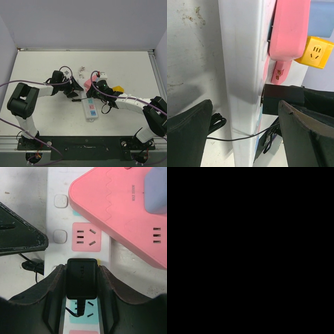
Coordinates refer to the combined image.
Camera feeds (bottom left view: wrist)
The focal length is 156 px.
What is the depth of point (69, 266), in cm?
13.6
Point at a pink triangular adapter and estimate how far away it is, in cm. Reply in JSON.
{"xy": [120, 210], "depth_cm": 15.3}
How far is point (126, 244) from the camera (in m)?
0.17
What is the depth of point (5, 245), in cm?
14.0
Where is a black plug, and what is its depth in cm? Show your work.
Location: (81, 283)
Edge pixels: (82, 258), (82, 315)
Size in the image = 315 - 258 = 57 px
Real size ≈ 5.4 cm
Distance from the camera = focal length × real size / size in the image = 156 × 5.4 / 57 = 14.8 cm
